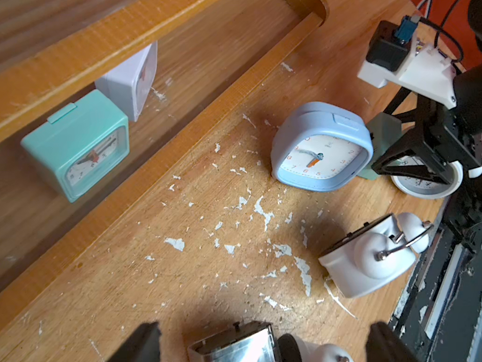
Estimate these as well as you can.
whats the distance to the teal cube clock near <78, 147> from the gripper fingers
about 0.171 meters
